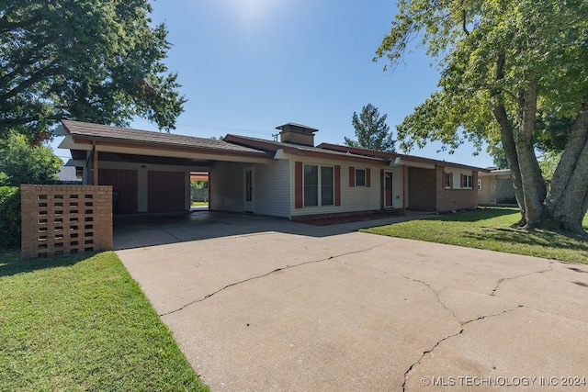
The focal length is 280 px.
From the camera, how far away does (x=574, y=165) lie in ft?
26.9

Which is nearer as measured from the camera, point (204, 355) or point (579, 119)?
point (204, 355)

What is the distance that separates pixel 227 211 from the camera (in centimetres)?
1500

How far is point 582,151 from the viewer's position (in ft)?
26.3

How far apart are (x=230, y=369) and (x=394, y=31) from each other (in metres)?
12.8

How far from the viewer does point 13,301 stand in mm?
3236

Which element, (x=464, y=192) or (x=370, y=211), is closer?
(x=370, y=211)

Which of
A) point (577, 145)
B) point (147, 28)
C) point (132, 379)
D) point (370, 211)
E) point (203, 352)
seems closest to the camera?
point (132, 379)

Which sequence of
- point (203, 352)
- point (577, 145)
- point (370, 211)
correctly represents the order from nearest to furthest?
point (203, 352), point (577, 145), point (370, 211)

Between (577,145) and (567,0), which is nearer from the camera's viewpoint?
(567,0)

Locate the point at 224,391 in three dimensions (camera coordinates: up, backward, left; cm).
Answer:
(-131, -188, 46)

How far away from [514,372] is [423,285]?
1864mm

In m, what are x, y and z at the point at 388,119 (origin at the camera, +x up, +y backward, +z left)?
(9.61, -35.41, -11.87)

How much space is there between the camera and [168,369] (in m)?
2.07

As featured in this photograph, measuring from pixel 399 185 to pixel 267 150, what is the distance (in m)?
8.54

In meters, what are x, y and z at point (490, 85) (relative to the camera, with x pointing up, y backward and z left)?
(3.12, -7.94, -5.54)

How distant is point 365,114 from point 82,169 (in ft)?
99.1

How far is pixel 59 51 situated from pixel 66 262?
11.7 m

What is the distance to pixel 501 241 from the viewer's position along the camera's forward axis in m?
7.03

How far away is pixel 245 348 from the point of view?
7.85 ft

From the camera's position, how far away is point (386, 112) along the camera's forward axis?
35406mm

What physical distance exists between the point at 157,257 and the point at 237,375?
13.5 feet

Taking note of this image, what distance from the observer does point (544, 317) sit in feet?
9.77
